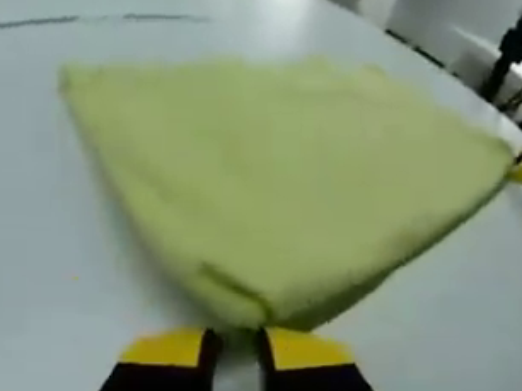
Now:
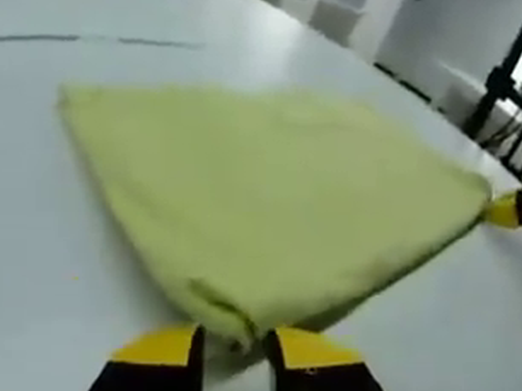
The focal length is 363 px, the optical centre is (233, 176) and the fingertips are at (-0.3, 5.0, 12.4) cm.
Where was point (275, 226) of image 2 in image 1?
[292, 198]
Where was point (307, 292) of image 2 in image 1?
[328, 270]
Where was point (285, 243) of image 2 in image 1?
[303, 216]
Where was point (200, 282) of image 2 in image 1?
[213, 266]
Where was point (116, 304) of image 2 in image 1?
[125, 294]
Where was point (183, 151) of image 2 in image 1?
[192, 125]
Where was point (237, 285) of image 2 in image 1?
[252, 268]
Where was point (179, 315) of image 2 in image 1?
[192, 302]
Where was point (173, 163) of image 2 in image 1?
[182, 138]
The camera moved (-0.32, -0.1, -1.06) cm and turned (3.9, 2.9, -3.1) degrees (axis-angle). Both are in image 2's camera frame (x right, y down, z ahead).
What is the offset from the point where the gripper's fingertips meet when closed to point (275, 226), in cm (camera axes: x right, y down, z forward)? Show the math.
Match in image 1: (292, 198)
Lens distortion: small
With the camera's turn undone = (292, 198) rotated by (-3.9, -2.9, 3.1) degrees = (272, 225)
Disparity in x = 272 - 275 = -3 px, too small to triangulate
Estimated depth ~ 19.5 cm
Right of the camera = (x - centre x) * depth / focal length = (275 - 233) * 19.5 / 363 = 2.3 cm
Down from the camera = (y - centre y) * depth / focal length = (226 - 176) * 19.5 / 363 = 2.7 cm
Offset = (right, down, depth) - fingertips = (2.3, 2.7, 19.5) - (-0.3, 5.0, 12.4) = (2.6, -2.3, 7.1) cm
Between the fingers? no
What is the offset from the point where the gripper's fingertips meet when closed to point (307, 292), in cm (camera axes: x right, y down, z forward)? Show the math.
Match in image 1: (328, 270)
Lens distortion: small
With the camera's turn undone = (328, 270) rotated by (-3.9, -2.9, 3.1) degrees = (304, 300)
Disparity in y = 300 - 292 = 8 px, too small to triangulate
Estimated depth ~ 15.2 cm
Right of the camera ~ 3.3 cm
Down from the camera ~ 5.1 cm
Offset = (right, down, depth) - fingertips = (3.3, 5.1, 15.2) - (-0.3, 5.0, 12.4) = (3.6, 0.1, 2.8) cm
Between the fingers? no
